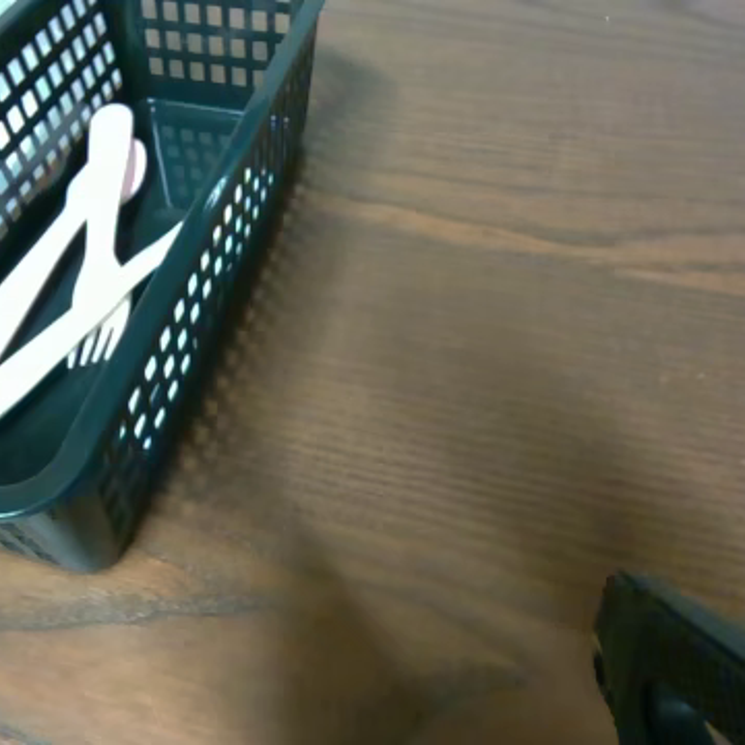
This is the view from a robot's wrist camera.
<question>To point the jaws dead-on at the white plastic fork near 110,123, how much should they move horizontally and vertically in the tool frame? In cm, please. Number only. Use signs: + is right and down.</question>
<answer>-8.7, -4.4</answer>
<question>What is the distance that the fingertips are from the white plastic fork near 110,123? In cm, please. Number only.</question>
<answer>30.5</answer>
